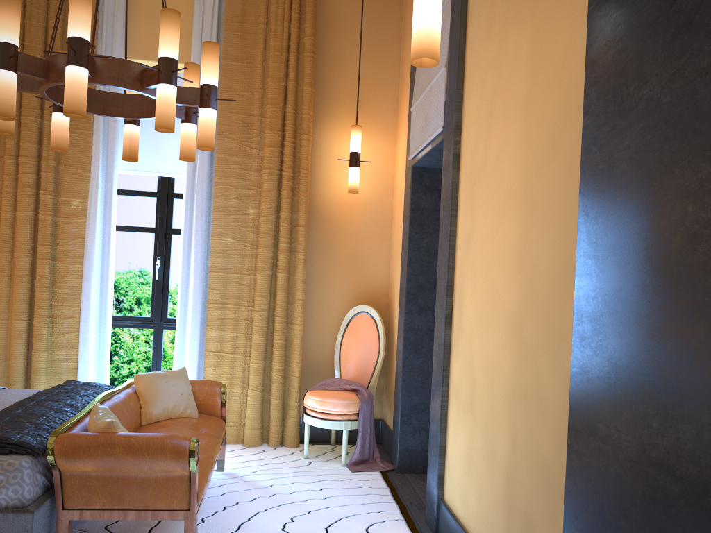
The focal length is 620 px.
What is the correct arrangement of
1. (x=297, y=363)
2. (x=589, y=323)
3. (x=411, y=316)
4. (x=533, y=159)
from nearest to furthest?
(x=589, y=323) < (x=533, y=159) < (x=411, y=316) < (x=297, y=363)

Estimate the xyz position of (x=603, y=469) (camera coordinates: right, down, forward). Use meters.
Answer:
(0.52, 0.40, 1.29)

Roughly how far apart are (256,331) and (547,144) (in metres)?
3.10

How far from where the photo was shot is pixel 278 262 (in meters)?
4.82

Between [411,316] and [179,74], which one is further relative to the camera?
[179,74]

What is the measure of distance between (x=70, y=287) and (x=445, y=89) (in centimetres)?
312

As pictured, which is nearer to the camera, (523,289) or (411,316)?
(523,289)

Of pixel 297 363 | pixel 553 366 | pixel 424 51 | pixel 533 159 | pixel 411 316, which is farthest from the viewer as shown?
pixel 297 363

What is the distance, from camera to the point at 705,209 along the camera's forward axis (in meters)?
1.02

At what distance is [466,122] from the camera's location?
3.20 m

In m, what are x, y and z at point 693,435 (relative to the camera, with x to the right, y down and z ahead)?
(0.56, 0.26, 1.02)

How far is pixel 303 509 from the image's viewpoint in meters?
3.52

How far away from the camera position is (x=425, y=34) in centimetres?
180

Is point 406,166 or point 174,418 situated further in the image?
point 406,166

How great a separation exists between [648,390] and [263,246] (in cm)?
387

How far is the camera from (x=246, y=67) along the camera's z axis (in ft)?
15.9

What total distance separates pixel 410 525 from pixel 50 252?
327 centimetres

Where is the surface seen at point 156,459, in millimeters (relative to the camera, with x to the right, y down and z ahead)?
(-846, 767, 2617)

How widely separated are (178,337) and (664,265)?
13.8 feet

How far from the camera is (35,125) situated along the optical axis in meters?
4.59

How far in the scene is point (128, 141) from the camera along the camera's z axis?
3471 millimetres

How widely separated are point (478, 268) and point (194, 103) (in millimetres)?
1623

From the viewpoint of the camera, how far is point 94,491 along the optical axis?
2635 millimetres
